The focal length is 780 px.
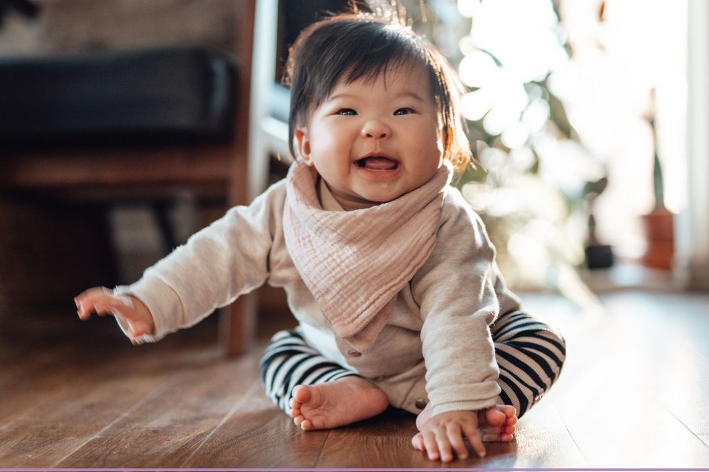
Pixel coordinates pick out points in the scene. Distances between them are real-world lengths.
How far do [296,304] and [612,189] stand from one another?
1075 mm

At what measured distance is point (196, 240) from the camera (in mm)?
650

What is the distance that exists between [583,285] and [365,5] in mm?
643

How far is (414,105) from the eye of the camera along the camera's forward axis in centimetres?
63

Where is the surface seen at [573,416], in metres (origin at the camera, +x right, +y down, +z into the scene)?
(0.19, 0.15, 0.68)

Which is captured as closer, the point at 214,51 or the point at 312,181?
the point at 312,181

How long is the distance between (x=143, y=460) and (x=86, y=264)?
36 centimetres

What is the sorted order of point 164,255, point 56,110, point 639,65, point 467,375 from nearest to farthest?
point 467,375 < point 164,255 < point 639,65 < point 56,110

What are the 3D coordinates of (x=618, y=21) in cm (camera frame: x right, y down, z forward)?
(25, -20, 74)

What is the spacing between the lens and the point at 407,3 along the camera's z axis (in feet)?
2.24

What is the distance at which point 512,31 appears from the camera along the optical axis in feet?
2.32

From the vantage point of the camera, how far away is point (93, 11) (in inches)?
56.6

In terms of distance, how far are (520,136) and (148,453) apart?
0.47 metres

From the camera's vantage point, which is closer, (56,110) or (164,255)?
(164,255)

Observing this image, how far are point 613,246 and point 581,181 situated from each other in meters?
0.15

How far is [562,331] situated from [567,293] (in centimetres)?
30

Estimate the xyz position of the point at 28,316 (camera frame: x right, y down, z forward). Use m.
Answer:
(-0.46, 0.11, 1.09)

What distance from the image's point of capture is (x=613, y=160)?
4.48ft

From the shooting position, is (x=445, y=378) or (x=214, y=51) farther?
(x=214, y=51)

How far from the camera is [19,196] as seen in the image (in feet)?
3.59

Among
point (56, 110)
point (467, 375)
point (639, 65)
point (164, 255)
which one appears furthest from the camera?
point (56, 110)

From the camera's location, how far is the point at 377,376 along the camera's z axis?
714mm

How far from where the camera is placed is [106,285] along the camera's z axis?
2.14 ft
